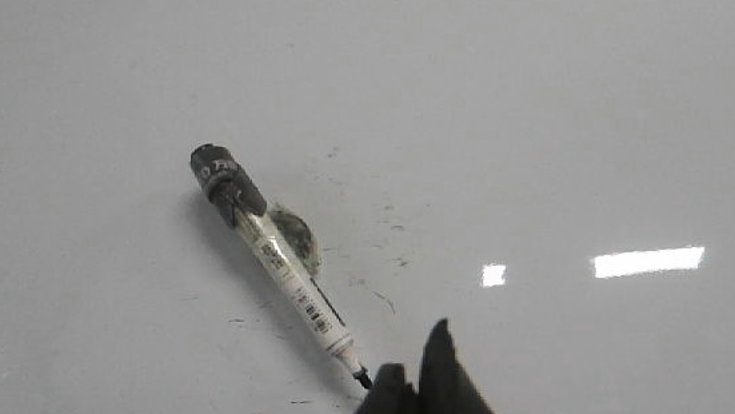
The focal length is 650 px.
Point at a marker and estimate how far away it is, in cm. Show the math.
Position in the image: (228, 188)
Edges: (198, 147), (367, 373)
Span in the image = √((367 − 198)² + (373 − 147)²) = 282 px
Real span ≈ 13.2 cm
Distance = focal length × real span / span in the image = 650 × 13.2 / 282 = 30.4 cm
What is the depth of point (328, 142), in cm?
33.6
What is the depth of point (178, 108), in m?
0.34
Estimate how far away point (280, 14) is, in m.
0.34
